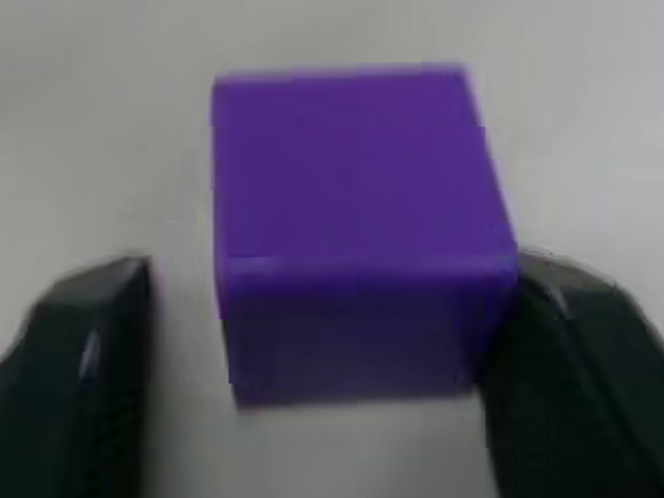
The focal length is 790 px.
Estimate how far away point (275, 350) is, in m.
0.083
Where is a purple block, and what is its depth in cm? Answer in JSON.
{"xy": [360, 233], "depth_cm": 7.5}
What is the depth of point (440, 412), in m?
0.092
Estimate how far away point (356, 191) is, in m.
0.079
